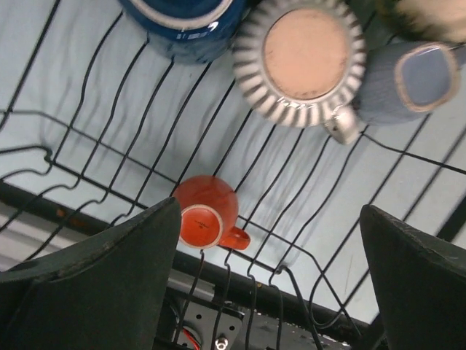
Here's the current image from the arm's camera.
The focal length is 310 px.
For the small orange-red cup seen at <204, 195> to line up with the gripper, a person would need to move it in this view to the right.
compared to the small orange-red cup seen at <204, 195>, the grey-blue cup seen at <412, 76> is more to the right in this shot.
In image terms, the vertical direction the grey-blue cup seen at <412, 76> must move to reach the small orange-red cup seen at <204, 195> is down.
